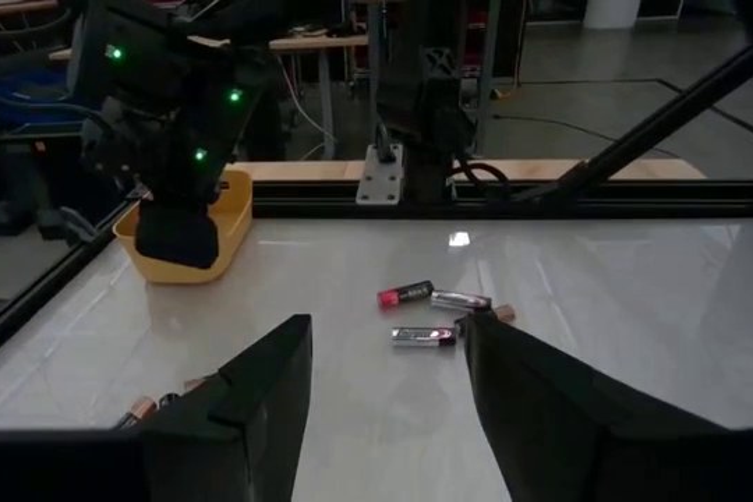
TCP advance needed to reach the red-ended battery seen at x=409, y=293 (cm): 26
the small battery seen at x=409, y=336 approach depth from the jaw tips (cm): 21
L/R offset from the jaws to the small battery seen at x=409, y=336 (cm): right 4
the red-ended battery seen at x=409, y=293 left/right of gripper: right
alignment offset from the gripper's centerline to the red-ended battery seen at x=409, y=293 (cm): right 4; down 11
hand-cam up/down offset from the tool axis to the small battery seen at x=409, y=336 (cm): down 12
